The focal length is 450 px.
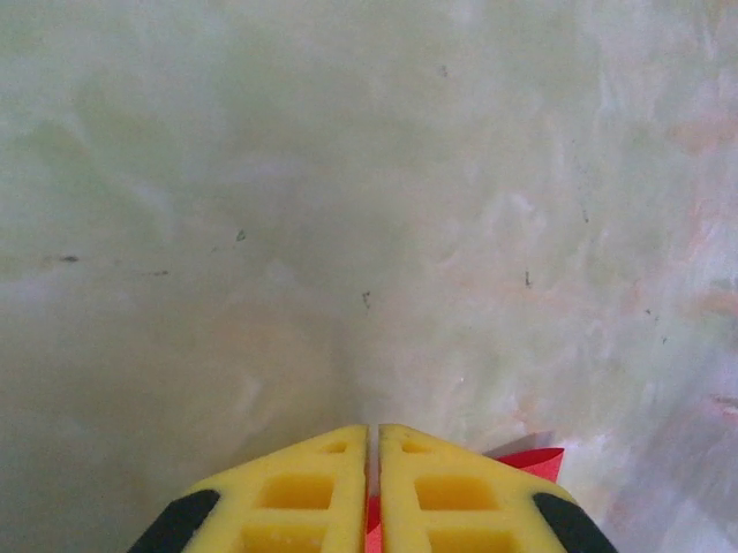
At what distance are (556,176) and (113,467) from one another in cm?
11.7

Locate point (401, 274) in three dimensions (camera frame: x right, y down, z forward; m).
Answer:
(0.007, 0.000, 0.095)

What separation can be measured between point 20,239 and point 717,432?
0.340 m

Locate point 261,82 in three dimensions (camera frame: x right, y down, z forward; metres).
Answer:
(-0.017, -0.030, 0.070)

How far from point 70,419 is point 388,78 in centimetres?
7.6

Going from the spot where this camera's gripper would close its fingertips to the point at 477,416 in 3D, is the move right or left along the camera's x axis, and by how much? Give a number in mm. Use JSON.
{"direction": "right", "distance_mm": 28}

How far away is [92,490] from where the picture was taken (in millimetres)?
68

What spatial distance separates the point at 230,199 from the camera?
0.071 metres

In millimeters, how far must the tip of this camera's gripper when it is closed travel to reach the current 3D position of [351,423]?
5

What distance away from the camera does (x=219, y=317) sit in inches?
2.91

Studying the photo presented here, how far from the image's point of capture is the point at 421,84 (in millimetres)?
88

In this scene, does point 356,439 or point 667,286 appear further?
point 667,286

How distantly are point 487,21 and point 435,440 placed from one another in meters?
0.086

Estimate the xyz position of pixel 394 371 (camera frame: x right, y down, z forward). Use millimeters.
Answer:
(6, 21, 100)

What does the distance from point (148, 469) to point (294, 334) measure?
3.2cm

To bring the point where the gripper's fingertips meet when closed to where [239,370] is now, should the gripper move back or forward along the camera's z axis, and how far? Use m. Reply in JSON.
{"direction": "back", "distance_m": 0.017}

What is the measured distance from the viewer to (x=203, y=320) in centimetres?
7.3

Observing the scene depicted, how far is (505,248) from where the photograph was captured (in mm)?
114

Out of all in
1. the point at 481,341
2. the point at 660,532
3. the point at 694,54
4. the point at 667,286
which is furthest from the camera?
the point at 660,532

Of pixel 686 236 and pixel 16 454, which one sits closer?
pixel 16 454

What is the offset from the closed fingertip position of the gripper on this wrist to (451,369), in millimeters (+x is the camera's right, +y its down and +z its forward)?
(19, -7, 16)

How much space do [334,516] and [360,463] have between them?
0.014m

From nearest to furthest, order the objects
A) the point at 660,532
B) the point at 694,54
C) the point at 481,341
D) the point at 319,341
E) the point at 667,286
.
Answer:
the point at 319,341
the point at 481,341
the point at 694,54
the point at 667,286
the point at 660,532

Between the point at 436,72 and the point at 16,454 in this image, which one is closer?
the point at 16,454

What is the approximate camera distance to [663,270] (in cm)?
17.3

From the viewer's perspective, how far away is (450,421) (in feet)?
0.377

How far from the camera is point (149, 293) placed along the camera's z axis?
2.63 inches
